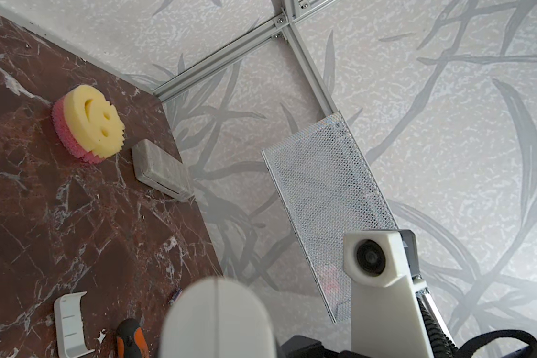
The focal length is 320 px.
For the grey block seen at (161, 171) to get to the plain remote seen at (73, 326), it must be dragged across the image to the left.
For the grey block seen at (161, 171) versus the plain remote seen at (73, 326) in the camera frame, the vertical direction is up.
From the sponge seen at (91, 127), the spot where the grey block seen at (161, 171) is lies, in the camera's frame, 7 cm to the right, 7 cm down and 15 cm forward.
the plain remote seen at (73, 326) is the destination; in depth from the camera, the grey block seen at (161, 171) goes closer
